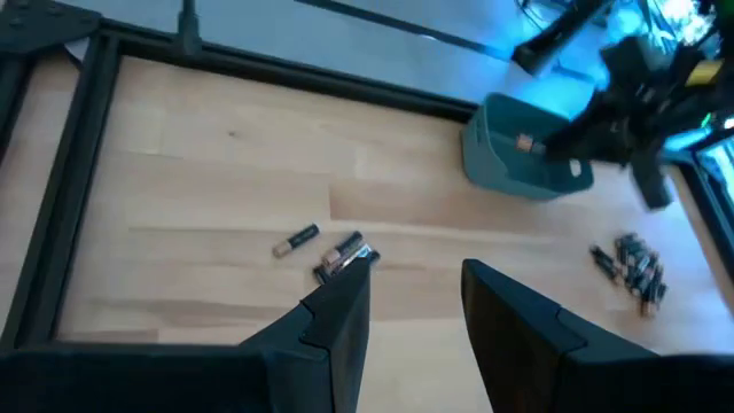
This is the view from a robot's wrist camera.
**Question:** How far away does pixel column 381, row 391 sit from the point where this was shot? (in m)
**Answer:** 0.307 m.

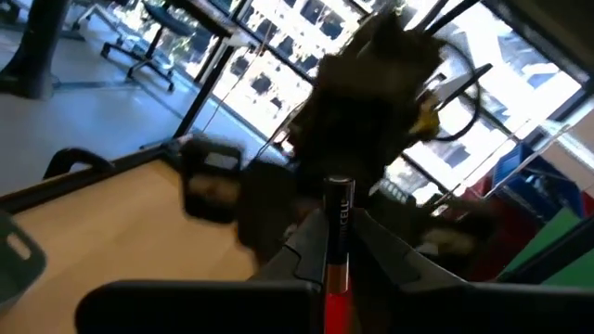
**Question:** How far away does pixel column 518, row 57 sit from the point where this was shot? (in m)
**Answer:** 2.995 m.

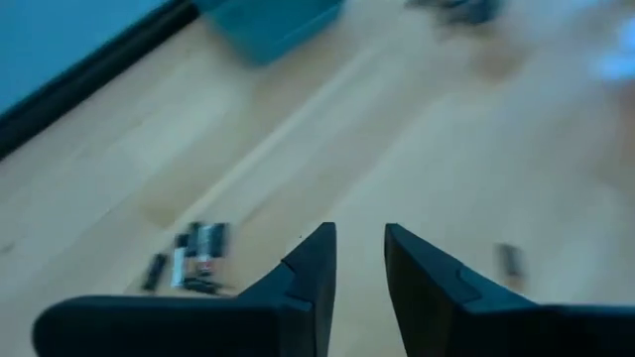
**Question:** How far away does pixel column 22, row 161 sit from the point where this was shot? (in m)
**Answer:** 0.279 m.

